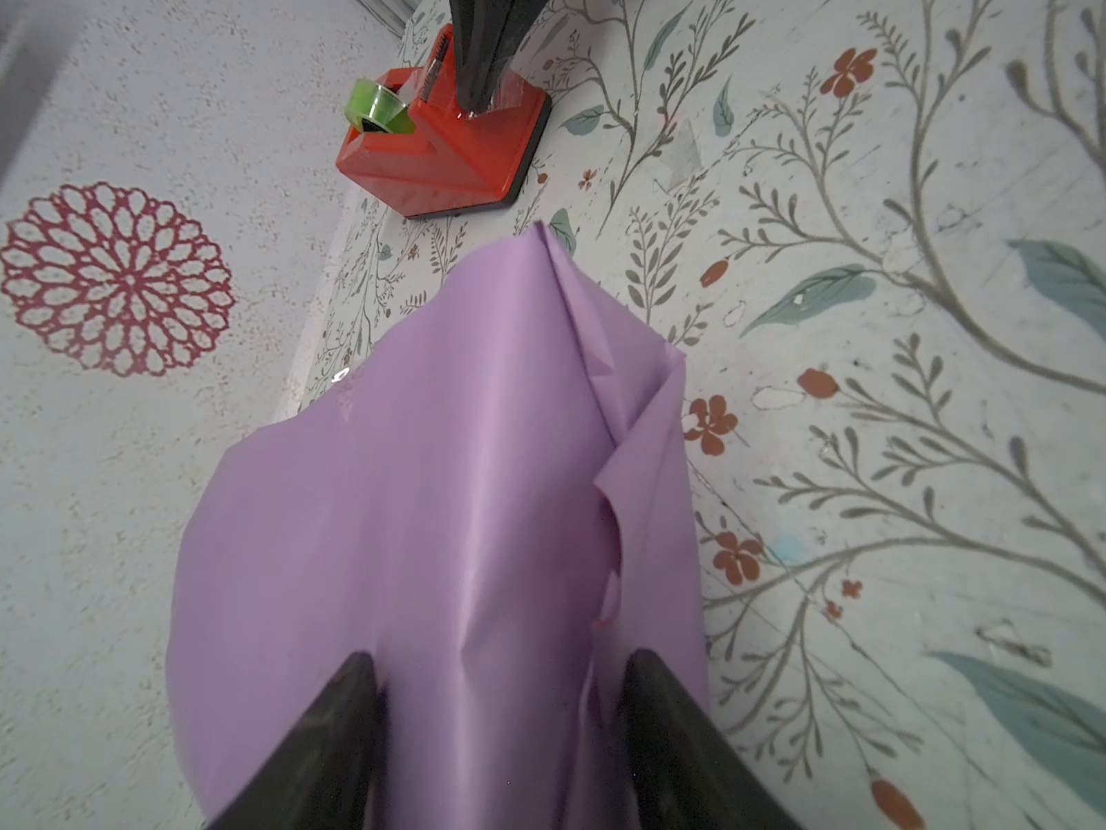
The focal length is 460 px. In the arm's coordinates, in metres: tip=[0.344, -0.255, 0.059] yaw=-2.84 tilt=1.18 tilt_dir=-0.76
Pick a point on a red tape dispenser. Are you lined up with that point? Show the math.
Red tape dispenser: pixel (443, 168)
Spot straight below the gripper: (504, 678)
Error right in the image: about -0.072 m
Error up in the image: about 0.235 m
Image right, in the arm's axes = (cos(yaw), sin(yaw)) = (cos(-2.84), sin(-2.84)) = (-0.955, -0.297)
Image up, in the arm's axes = (-sin(yaw), cos(yaw)) = (0.297, -0.955)
Move = error right * image right + error up * image up = -0.072 * (-0.955, -0.297) + 0.235 * (0.297, -0.955) = (0.139, -0.203) m
Goal = tip + move = (0.344, -0.255) + (0.139, -0.203) = (0.483, -0.458) m
Length of the move = sqrt(0.139^2 + (-0.203)^2) = 0.246 m
Lined up (within 0.02 m)? 0.246 >= 0.02, so no
